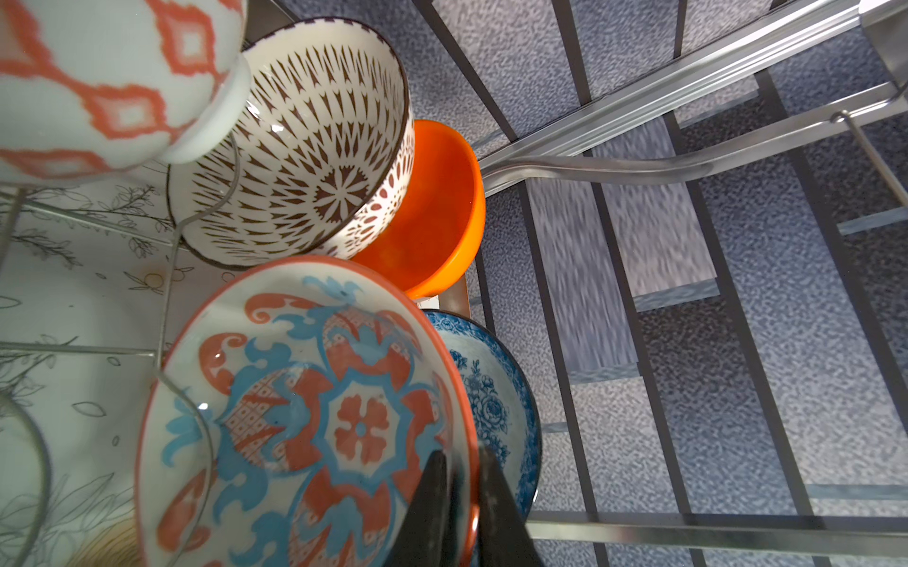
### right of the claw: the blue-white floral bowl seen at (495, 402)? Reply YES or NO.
YES

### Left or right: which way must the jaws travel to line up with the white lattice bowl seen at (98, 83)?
left

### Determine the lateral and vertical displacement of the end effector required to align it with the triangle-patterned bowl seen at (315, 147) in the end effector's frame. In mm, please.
81 millimeters to the left and 73 millimeters up

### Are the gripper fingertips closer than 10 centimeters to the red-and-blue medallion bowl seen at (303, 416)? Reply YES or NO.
YES

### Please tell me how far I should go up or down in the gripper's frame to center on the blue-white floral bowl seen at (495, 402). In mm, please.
50 millimeters down

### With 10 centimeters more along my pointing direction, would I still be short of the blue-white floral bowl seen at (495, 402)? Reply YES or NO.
NO

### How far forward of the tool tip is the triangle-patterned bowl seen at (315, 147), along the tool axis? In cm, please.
12.7 centimeters

